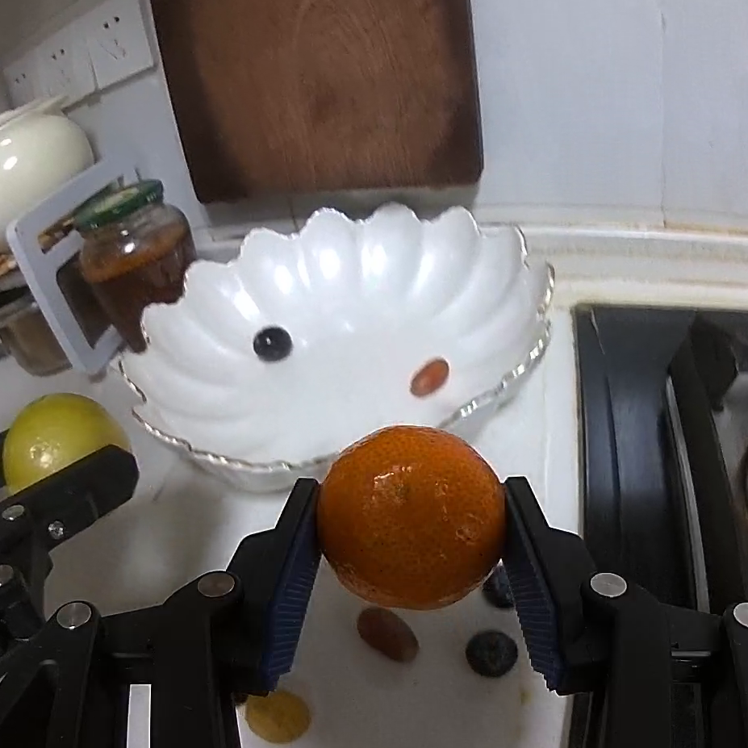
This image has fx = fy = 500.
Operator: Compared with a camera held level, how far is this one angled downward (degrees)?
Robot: 39
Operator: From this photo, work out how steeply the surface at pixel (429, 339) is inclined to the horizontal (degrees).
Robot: 2
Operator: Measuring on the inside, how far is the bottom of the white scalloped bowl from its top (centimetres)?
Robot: 6.0
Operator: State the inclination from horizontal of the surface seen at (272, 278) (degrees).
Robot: 50
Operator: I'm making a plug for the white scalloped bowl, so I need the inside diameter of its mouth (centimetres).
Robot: 26.6
